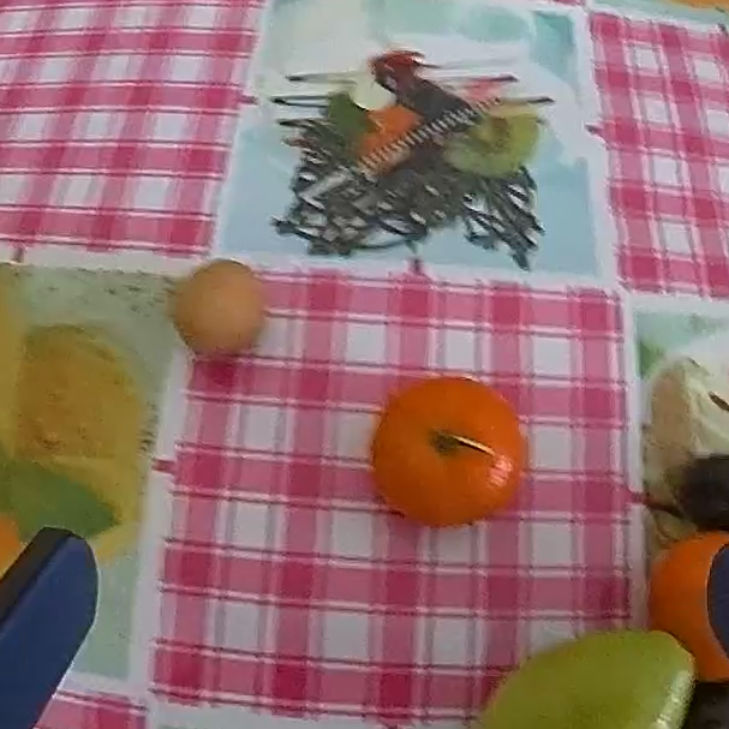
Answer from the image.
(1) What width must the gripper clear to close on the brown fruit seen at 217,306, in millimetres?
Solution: 25 mm
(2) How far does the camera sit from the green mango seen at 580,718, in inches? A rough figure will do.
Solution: 5 in
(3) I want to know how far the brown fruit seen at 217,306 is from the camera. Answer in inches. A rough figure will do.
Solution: 7 in
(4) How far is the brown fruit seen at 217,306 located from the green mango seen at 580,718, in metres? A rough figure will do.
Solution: 0.13 m
